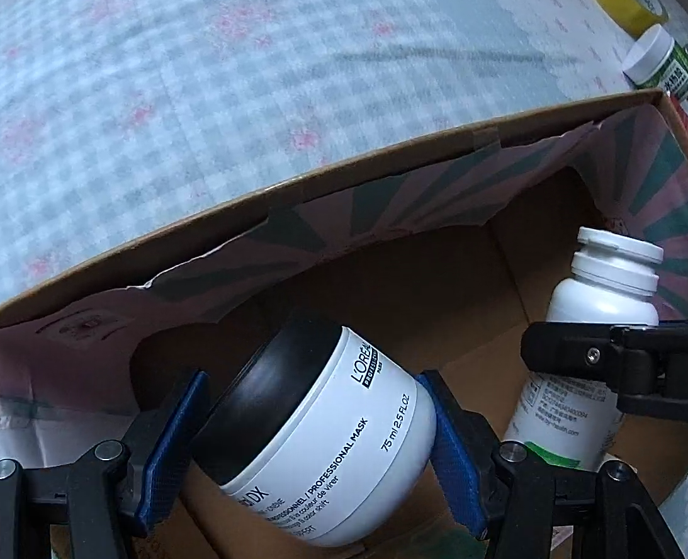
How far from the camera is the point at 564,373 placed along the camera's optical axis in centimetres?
11.0

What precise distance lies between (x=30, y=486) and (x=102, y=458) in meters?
0.021

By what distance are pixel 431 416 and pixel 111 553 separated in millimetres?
79

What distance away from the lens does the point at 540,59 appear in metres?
0.227

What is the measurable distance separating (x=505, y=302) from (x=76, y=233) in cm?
23.4

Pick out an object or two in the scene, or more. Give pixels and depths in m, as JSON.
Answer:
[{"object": "open cardboard box", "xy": [250, 207], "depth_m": 0.093}, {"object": "black lid", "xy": [270, 401], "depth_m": 0.074}, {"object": "checked cloth", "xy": [124, 81], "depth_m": 0.185}]

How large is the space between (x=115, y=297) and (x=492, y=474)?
0.346ft

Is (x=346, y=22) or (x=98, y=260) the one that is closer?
(x=98, y=260)

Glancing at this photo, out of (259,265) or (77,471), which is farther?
(259,265)

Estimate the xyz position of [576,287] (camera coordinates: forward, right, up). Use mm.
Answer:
(122, 84, -3)

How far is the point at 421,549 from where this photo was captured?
0.145 metres

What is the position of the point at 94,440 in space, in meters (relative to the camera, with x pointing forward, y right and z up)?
(0.112, -0.090, -0.060)

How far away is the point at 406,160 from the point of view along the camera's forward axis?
4.11 inches

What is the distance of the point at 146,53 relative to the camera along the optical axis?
18.9 centimetres

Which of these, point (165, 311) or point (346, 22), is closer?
point (165, 311)

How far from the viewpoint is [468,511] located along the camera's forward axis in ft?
0.220

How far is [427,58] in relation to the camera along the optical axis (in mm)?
211

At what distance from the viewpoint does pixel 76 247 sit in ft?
0.563
